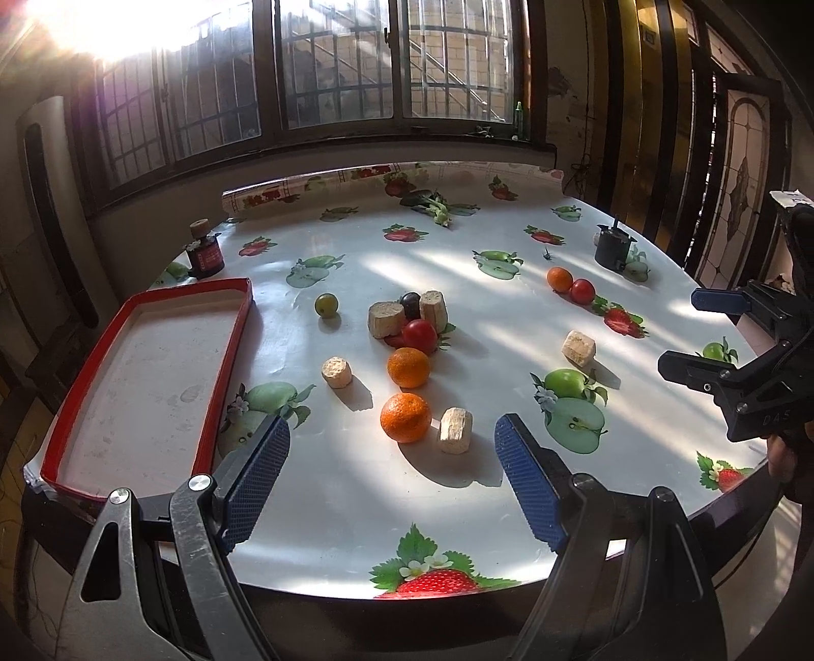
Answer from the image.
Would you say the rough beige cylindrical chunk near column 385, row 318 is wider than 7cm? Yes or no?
no
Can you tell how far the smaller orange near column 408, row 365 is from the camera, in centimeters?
Estimated at 24.7cm.
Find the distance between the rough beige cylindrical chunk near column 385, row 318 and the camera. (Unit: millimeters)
It's roughly 299mm from the lens.
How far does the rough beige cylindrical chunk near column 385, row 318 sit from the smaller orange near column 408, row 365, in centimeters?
About 6.8cm apart.
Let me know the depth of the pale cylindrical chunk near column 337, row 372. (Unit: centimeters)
Looks like 25.6cm.
